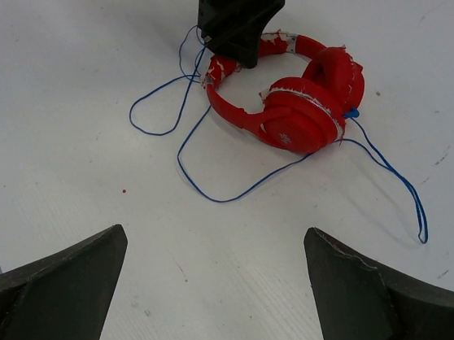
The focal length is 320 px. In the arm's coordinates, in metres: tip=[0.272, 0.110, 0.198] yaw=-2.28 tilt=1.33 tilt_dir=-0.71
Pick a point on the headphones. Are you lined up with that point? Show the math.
Headphones: pixel (297, 110)
Where the gripper would land if it went straight down: (223, 295)
Gap right in the picture ≈ 0.074 m
Gap up in the picture ≈ 0.167 m
Picture right, in the arm's axes = (cos(yaw), sin(yaw)) = (cos(-2.28), sin(-2.28)) = (-0.651, -0.759)
Picture up, in the arm's axes = (-sin(yaw), cos(yaw)) = (0.759, -0.651)
Move = gap right · picture right + gap up · picture up = 0.074 · (-0.651, -0.759) + 0.167 · (0.759, -0.651) = (0.079, -0.165) m
New position = tip + move = (0.272, 0.110) + (0.079, -0.165) = (0.351, -0.055) m
Length of the move = √(0.079² + (-0.165)²) = 0.183 m
Lined up (within 0.02 m)? 0.183 ≥ 0.02, so no
